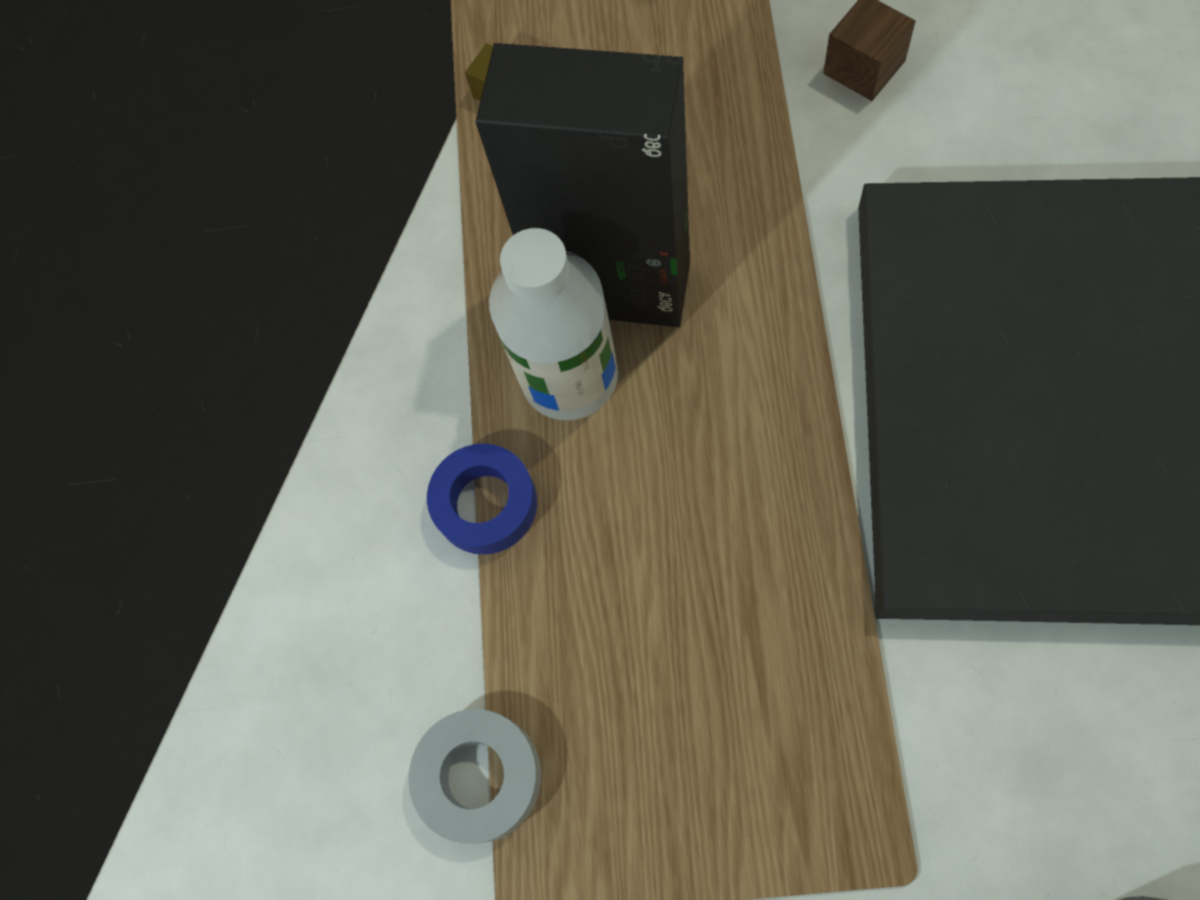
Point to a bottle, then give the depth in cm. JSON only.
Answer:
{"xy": [554, 326], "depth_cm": 51.4}

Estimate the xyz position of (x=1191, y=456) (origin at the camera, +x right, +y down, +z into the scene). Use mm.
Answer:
(296, 3, 547)

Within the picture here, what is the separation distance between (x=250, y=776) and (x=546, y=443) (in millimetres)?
233

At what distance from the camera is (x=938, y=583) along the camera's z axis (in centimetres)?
53.8

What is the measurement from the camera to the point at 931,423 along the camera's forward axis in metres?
0.565

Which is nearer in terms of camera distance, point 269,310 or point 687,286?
point 687,286

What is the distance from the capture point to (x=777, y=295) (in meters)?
0.624

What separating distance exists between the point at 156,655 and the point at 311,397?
1.230ft

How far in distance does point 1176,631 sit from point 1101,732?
0.065 meters

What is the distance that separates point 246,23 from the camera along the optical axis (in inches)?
65.22

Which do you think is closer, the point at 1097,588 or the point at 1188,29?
the point at 1097,588

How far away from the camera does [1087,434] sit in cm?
55.5

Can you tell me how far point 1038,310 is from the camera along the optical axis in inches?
22.82

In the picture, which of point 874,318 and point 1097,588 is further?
point 874,318

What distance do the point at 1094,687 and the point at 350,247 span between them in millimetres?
1202

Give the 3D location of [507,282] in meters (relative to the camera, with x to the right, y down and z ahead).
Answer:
(-0.042, -0.077, 0.499)

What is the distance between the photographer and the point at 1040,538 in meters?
0.540

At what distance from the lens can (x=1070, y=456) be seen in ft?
1.812
